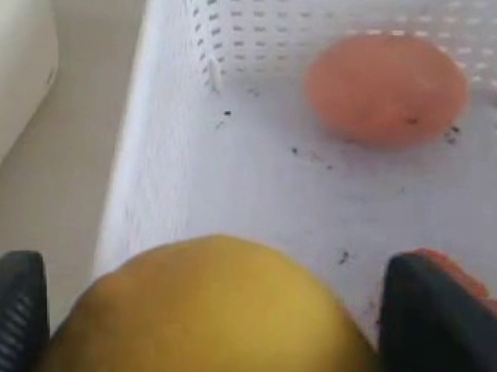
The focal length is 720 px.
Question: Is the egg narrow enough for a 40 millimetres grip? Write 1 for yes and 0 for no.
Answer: 0

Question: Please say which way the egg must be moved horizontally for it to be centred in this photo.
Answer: Left

